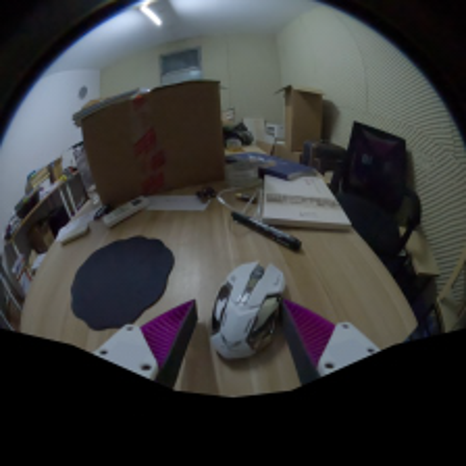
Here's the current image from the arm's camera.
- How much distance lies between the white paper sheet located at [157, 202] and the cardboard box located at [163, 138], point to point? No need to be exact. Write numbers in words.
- Eighteen centimetres
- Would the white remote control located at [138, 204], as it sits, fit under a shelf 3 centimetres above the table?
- Yes
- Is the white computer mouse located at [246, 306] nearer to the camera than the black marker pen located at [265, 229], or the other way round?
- The white computer mouse
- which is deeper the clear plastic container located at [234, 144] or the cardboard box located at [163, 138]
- The clear plastic container
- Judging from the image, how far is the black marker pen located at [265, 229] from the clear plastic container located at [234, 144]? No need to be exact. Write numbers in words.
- Seventy-five centimetres
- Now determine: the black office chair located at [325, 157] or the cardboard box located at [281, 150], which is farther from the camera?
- The cardboard box
